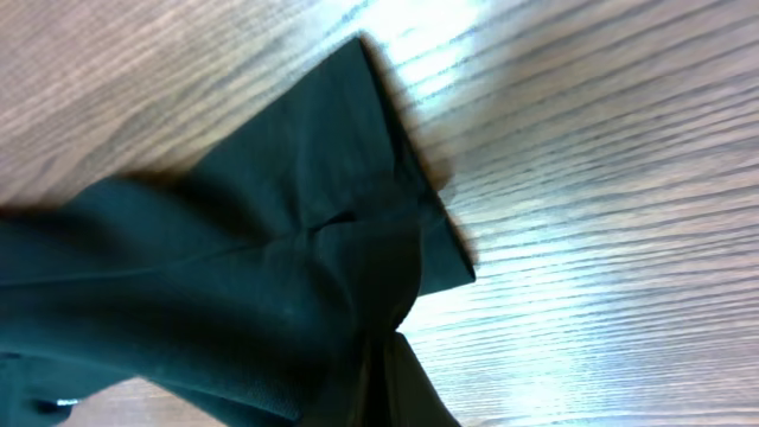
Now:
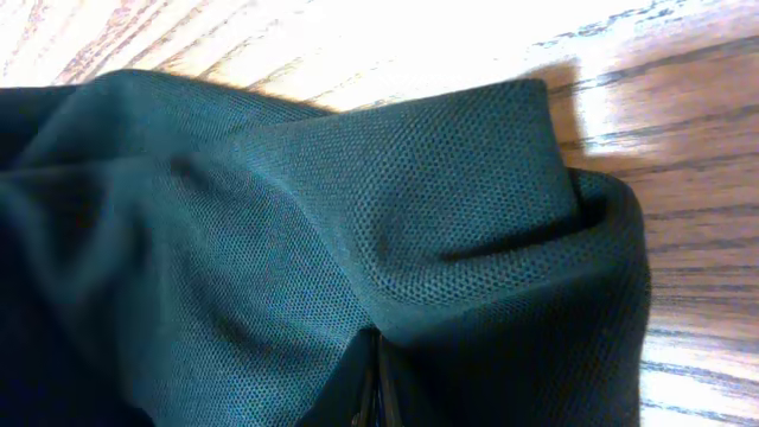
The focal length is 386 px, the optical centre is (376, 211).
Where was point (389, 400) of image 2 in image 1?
on the gripper
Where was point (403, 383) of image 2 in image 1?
on the gripper
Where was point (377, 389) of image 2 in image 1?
on the gripper
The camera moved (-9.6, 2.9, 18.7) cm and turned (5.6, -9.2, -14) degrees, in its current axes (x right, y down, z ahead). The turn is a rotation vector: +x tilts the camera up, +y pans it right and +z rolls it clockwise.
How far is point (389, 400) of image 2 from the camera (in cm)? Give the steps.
In image 1: it moves with the camera, so can't triangulate
Estimated depth ≈ 6.0 cm
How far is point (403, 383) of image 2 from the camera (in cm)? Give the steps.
In image 1: it moves with the camera, so can't triangulate
Estimated depth ≈ 6.5 cm
